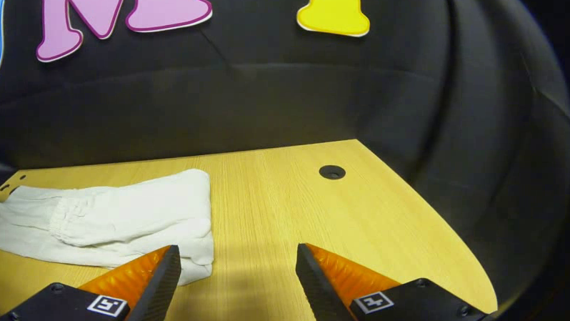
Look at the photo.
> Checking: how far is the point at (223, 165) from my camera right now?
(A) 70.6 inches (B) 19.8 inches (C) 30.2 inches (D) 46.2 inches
B
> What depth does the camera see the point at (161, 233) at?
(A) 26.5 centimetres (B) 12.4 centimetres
A
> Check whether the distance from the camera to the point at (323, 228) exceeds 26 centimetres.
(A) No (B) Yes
B
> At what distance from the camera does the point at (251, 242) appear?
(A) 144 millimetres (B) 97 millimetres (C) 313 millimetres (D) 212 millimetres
C
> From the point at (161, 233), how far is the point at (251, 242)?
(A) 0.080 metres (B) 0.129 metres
B
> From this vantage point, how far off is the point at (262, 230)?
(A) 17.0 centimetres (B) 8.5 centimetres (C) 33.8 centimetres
C
